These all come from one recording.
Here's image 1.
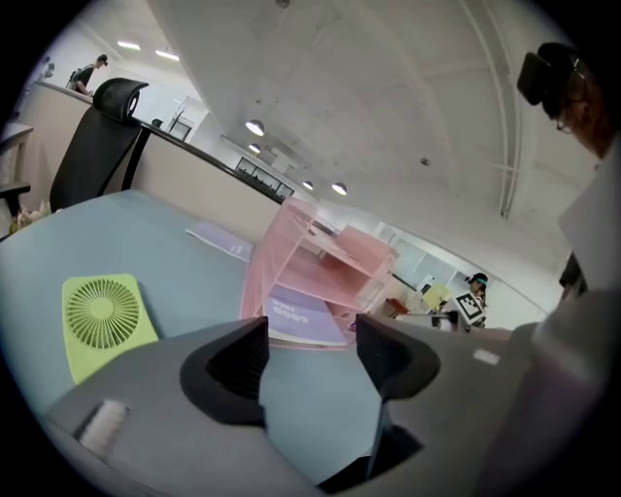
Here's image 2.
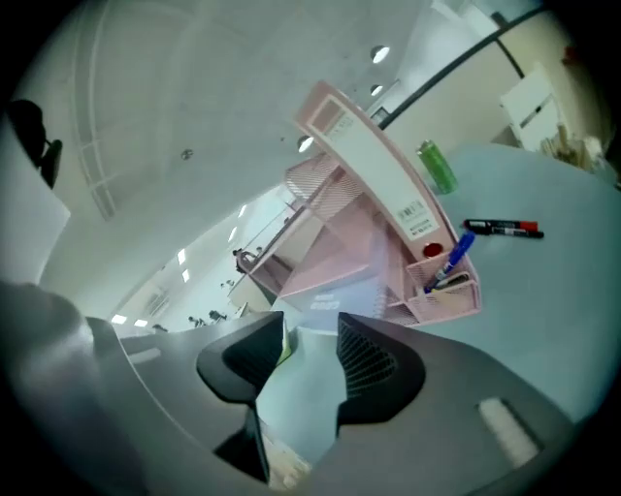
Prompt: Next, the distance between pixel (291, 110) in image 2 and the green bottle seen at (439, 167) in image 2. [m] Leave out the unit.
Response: 4.66

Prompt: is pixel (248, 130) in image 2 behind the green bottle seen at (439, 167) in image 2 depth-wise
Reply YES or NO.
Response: YES

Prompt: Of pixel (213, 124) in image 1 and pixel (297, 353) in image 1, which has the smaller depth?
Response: pixel (297, 353) in image 1

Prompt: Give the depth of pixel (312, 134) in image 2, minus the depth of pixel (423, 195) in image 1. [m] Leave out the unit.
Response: -3.10

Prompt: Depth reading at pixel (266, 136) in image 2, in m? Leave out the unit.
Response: 3.44

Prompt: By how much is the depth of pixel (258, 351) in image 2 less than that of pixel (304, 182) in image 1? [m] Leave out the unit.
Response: 6.23

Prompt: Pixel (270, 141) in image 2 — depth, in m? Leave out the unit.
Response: 3.78

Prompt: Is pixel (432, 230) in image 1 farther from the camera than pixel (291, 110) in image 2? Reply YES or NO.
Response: NO

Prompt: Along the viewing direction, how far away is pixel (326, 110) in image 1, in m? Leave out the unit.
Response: 2.77

